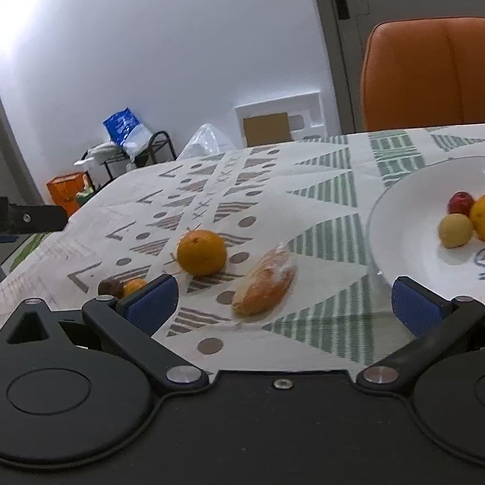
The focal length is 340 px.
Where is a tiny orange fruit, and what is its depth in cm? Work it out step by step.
Location: (202, 249)
Edge pixels: (201, 230), (201, 275)
Apparent size = 275 - 230 = 45 px
Physical size ≈ 3.8 cm
Distance from the camera = focal length * physical size / apparent size = 340 * 3.8 / 45 = 28.7 cm
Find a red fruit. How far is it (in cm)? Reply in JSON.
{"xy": [461, 202], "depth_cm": 24.5}
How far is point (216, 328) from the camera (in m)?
0.220
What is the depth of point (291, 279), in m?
0.246
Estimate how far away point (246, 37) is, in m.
1.535
